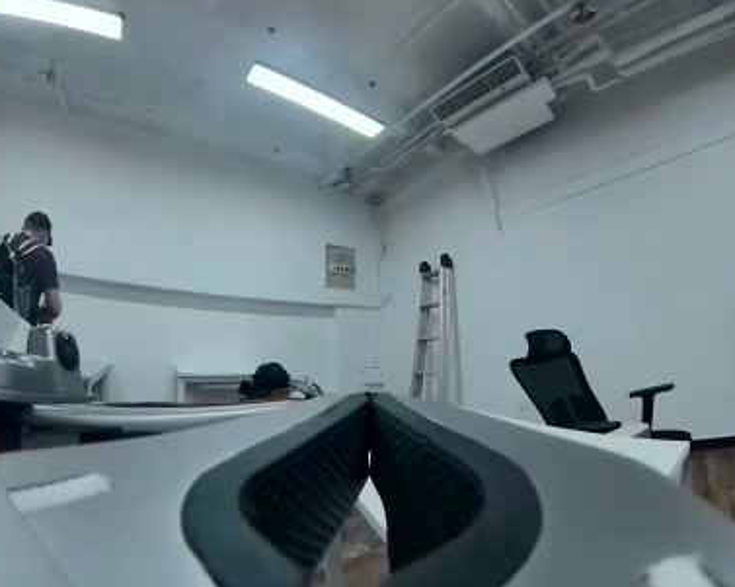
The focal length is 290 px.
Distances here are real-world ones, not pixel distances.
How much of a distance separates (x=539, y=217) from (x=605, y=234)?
574 millimetres

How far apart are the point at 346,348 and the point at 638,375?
270.9 cm

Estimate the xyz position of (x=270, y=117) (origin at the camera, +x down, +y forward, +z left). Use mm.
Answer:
(-1691, 2498, 973)

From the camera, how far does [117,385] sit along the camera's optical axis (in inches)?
77.60

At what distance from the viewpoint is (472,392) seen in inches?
102.63

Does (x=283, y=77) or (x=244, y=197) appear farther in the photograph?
(x=244, y=197)

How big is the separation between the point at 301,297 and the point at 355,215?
129.7cm

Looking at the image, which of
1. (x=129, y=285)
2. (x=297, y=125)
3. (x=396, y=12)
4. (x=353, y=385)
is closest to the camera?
(x=396, y=12)

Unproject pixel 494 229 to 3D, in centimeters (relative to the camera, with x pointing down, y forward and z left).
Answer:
(-58.4, 257.2, -118.8)

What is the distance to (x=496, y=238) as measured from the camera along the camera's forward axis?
2551 millimetres

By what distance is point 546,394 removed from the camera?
1.301 metres

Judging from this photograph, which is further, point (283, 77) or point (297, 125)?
point (297, 125)

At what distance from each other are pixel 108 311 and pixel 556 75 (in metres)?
3.942

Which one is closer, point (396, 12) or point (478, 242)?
point (396, 12)

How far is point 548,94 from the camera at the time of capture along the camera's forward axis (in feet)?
5.524

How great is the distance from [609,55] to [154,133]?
383.8cm

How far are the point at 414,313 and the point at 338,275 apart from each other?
95.5 centimetres

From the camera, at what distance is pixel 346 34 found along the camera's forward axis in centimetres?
175.3

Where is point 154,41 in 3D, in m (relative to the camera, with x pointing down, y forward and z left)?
(-1.882, 1.502, 1.695)

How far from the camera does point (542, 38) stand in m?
1.563

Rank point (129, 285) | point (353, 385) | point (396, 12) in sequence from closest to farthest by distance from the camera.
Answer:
point (396, 12) < point (129, 285) < point (353, 385)

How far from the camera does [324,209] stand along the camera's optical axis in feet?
10.990

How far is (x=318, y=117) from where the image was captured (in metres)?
2.583
